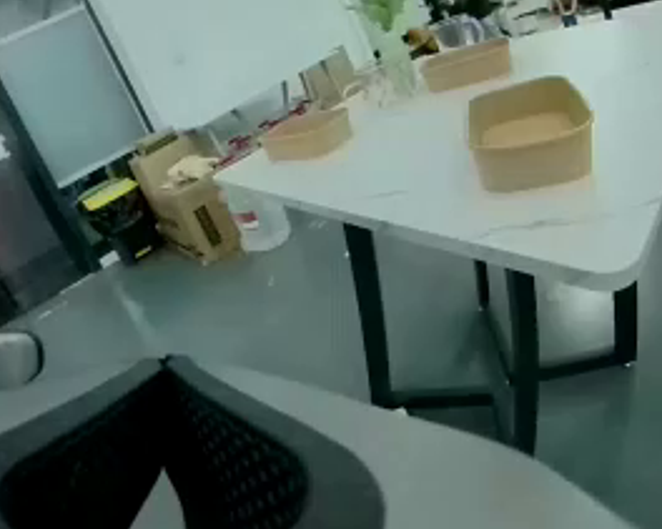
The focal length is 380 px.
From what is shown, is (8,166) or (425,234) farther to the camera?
(8,166)

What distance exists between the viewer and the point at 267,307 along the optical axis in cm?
171.0

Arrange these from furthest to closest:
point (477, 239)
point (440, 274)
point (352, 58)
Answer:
point (352, 58), point (440, 274), point (477, 239)

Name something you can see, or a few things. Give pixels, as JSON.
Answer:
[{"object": "containers", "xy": [535, 131]}]

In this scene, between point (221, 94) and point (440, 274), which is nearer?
point (440, 274)

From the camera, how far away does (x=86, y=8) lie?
2052 mm

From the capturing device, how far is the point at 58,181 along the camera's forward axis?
2.28 m

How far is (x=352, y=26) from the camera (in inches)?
138.29

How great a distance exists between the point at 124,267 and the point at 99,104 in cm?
132.1

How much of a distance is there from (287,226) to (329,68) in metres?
1.39

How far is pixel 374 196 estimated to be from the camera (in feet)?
1.43

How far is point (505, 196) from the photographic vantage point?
345mm

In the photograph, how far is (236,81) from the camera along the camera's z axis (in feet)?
9.03

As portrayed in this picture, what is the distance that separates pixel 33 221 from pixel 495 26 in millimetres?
4257

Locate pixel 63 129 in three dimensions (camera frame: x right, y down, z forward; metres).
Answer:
(-1.944, -0.979, 2.204)

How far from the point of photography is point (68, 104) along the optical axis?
217.7 centimetres

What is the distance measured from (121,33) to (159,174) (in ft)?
3.76

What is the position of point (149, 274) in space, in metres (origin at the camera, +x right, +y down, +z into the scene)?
(-1.135, 0.101, 2.262)
